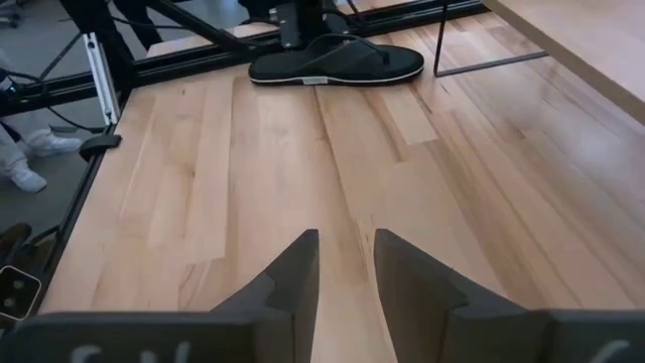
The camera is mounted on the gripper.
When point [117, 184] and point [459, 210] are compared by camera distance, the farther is point [117, 184].
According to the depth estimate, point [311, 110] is 49.0 centimetres from the camera.
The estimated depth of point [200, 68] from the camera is 61.6 centimetres.
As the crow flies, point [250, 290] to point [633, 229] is 38.3 centimetres.
